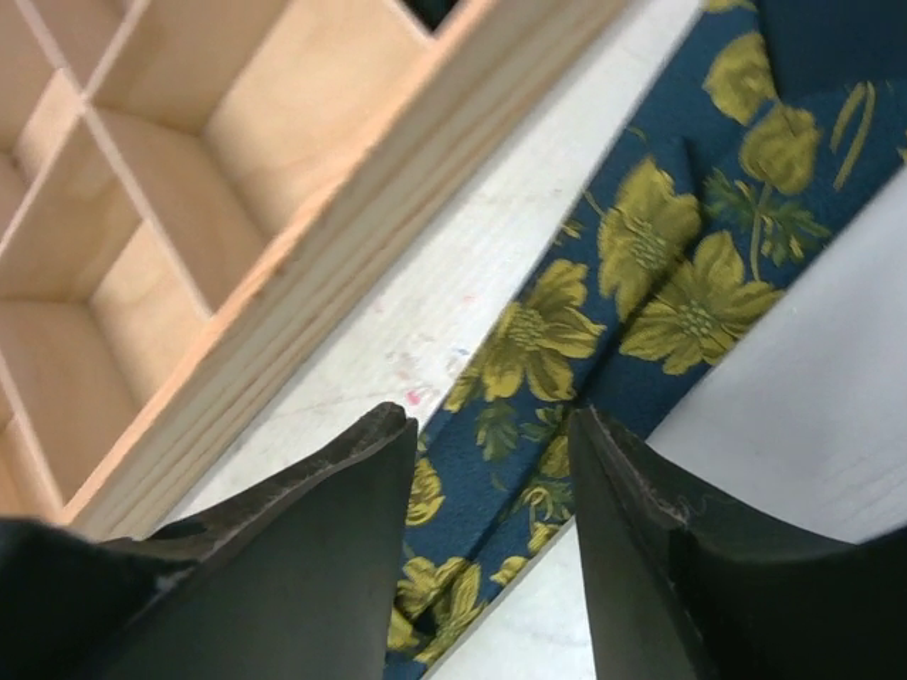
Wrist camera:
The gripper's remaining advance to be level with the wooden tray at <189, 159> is 13.1 centimetres.
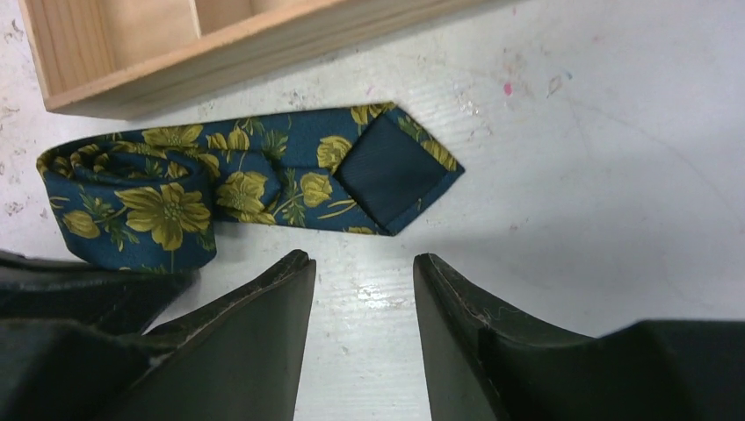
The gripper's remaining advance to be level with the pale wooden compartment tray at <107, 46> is 15.6 centimetres.
